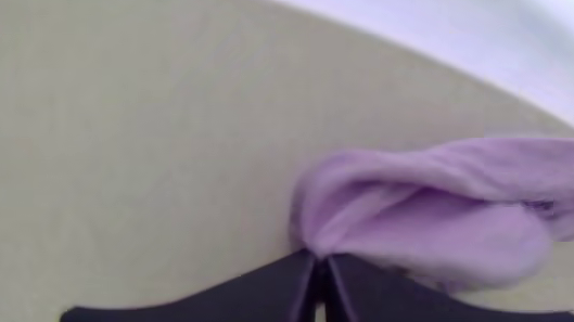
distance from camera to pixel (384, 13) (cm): 53
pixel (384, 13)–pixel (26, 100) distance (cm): 49
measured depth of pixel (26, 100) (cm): 27
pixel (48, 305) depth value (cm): 22
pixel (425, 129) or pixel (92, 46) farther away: pixel (425, 129)
